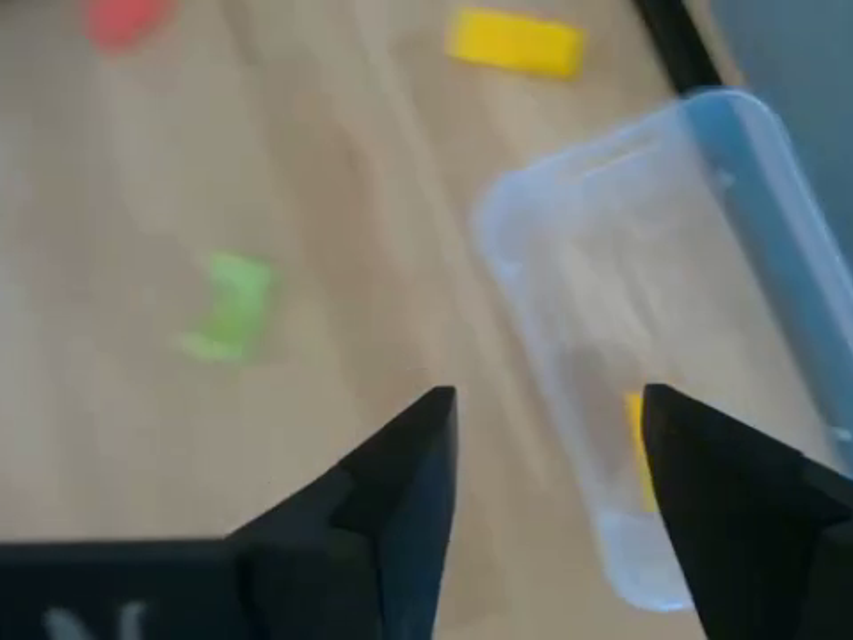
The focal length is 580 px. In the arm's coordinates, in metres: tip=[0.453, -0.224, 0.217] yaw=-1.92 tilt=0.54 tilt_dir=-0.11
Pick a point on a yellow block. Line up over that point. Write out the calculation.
Yellow block: at (507, 41)
Where the gripper would land: (568, 419)
Gap right in the picture ≈ -0.031 m
Gap up in the picture ≈ 0.216 m
Picture right, in the arm's axes = (cos(yaw), sin(yaw)) = (cos(-1.92), sin(-1.92)) = (-0.342, -0.940)
Picture up, in the arm's axes = (-sin(yaw), cos(yaw)) = (0.940, -0.342)
Move = gap right × picture right + gap up × picture up = -0.031 × (-0.342, -0.940) + 0.216 × (0.940, -0.342) = (0.214, -0.045) m
New position = tip + move = (0.453, -0.224) + (0.214, -0.045) = (0.667, -0.269) m
Distance to move = √(0.214² + (-0.045)²) = 0.219 m
Lined up before the move (within 0.02 m)? 0.219 ≥ 0.02, so no
